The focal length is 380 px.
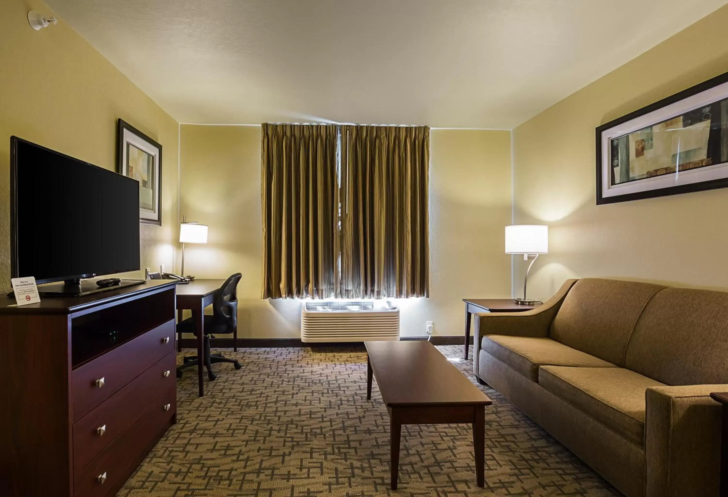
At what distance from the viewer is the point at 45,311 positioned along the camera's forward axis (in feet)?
4.51

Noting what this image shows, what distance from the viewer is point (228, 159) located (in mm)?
4242

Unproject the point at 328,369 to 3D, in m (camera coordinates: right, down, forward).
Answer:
(-0.33, 1.14, 3.57)

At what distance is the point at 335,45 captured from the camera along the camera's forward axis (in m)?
2.57

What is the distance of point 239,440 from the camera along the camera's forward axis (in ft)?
7.37

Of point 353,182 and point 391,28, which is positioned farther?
point 353,182

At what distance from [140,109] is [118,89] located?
361mm

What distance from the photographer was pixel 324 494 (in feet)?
5.79

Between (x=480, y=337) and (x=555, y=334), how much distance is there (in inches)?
22.7

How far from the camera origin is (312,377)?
3.33 m

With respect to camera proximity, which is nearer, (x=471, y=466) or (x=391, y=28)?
(x=471, y=466)

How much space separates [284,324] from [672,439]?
139 inches

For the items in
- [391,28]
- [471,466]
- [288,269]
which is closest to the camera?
[471,466]

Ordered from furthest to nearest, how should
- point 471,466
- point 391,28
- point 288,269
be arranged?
point 288,269, point 391,28, point 471,466

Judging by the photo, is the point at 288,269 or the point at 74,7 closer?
the point at 74,7

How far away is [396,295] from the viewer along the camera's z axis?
14.0 ft

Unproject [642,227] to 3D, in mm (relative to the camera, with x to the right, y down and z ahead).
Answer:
(1932, -149, 2625)

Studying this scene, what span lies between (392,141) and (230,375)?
9.61 ft

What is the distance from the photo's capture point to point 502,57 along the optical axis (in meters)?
2.72

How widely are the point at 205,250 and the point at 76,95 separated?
200cm

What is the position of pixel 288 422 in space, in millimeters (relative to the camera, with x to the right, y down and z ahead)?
(-491, 1135, 2471)

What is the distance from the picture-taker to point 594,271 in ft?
10.1

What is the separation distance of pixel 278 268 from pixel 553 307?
8.96 ft
